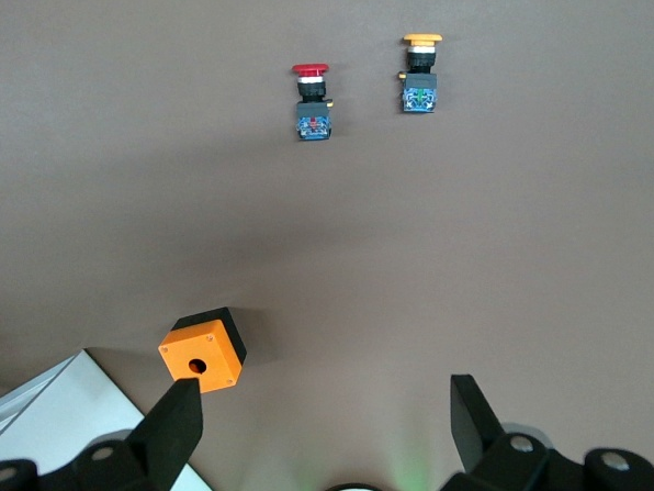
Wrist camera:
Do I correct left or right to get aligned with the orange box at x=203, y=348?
left
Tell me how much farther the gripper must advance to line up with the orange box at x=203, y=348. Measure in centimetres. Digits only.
33.1
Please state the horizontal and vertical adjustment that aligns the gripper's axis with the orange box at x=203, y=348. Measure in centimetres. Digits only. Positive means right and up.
-16.5, -12.2
